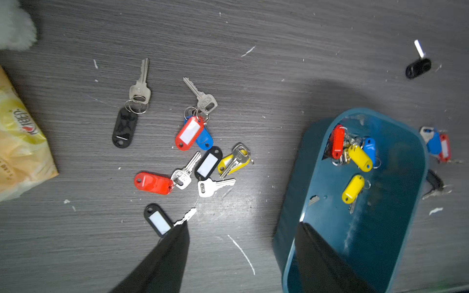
If we only count the gripper's forward direction, how far is the black tag at pixel (126, 122) from the fingertips?
1: 12.8 centimetres
2: 19.5 centimetres
Answer:
1
If we only count the gripper's forward direction, how far is the red-tagged key at pixel (149, 182) from the fingertips?
1: 10.5 centimetres
2: 18.5 centimetres
3: 32.7 centimetres
Answer:
1
Give me the in-plane correction for aiming the gripper at the black tag at pixel (126, 122).
1: 13.8 centimetres right, 1.6 centimetres up
2: 13.8 centimetres left, 1.6 centimetres up
Answer:
2
